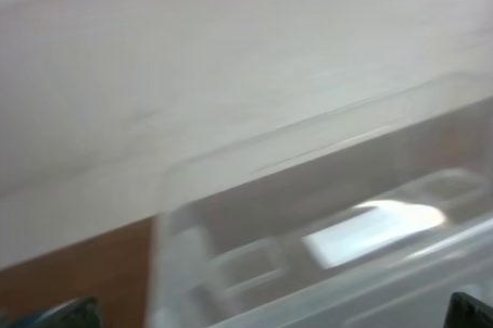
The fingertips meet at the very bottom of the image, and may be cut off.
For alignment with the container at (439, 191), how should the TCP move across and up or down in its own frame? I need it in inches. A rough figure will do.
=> right 8 in, then down 5 in
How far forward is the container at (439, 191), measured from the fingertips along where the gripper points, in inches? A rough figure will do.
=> 13 in
